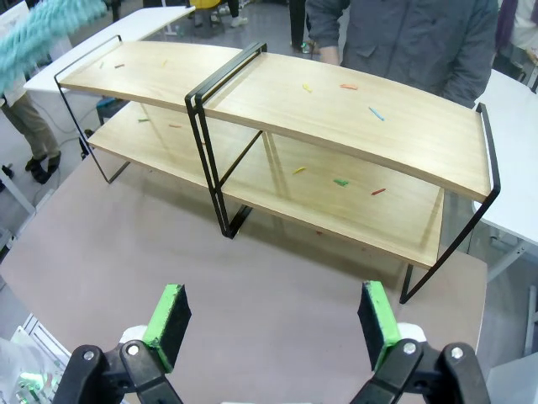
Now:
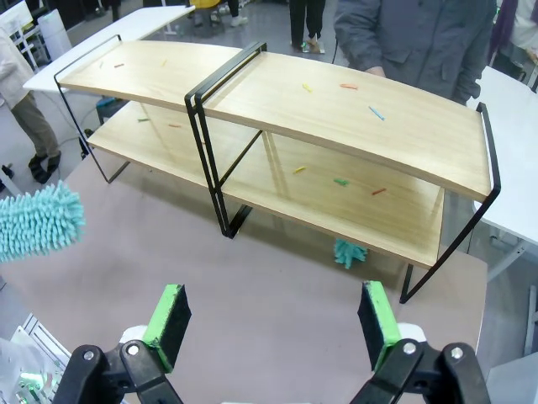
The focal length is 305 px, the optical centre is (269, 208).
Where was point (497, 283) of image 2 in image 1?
[497, 283]
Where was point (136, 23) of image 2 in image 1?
[136, 23]
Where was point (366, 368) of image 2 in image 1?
[365, 368]
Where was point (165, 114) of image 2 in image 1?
[165, 114]
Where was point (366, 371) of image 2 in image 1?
[365, 371]
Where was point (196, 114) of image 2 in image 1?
[196, 115]
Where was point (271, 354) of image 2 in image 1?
[271, 354]
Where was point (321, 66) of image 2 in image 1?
[321, 66]
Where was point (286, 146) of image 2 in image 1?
[286, 146]
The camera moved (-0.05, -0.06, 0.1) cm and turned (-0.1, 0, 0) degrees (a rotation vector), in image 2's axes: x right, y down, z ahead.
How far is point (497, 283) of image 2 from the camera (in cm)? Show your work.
In image 1: (497, 283)
Lens distortion: too large to triangulate
Estimated depth ≈ 133.2 cm
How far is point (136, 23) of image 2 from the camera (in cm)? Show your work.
In image 1: (136, 23)
Lens distortion: too large to triangulate
Estimated depth ≈ 161.8 cm
